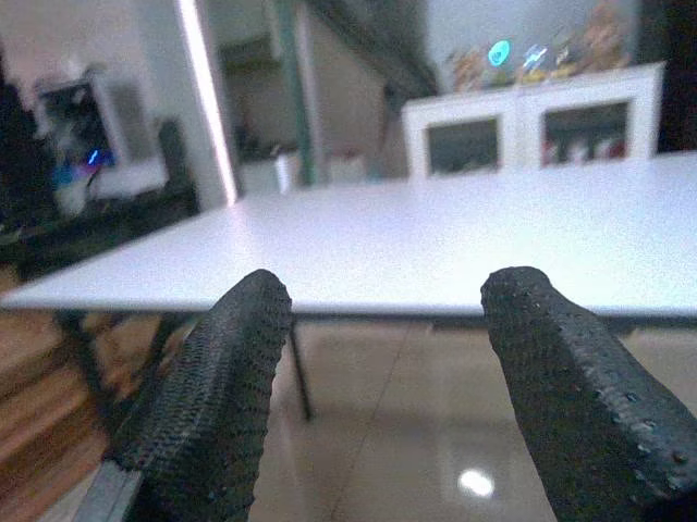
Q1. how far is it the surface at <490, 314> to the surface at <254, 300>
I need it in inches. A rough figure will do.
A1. 2 inches.

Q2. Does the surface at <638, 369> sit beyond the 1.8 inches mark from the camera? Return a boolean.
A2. True

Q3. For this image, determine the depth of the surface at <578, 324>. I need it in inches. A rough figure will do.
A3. 3 inches.

